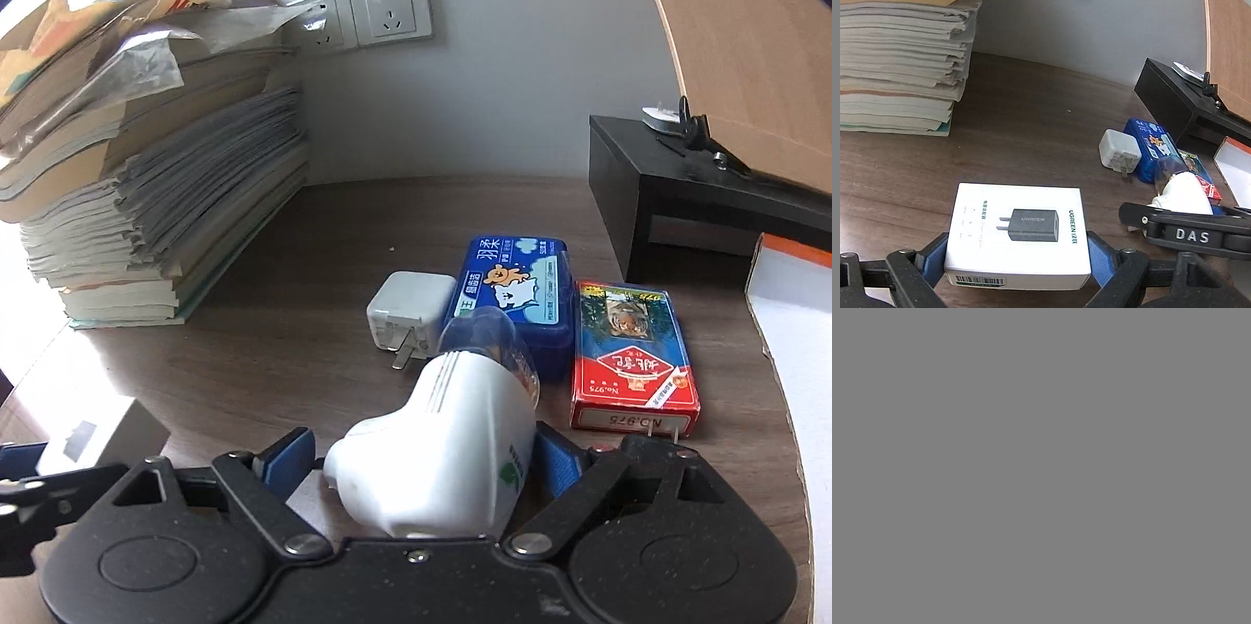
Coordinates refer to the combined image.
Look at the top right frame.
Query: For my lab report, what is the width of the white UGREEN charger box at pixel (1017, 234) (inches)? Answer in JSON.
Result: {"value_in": 2.8}
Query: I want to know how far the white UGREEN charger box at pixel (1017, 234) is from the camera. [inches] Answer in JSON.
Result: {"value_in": 5.2}
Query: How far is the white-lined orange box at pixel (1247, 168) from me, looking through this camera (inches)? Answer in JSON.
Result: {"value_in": 14.3}
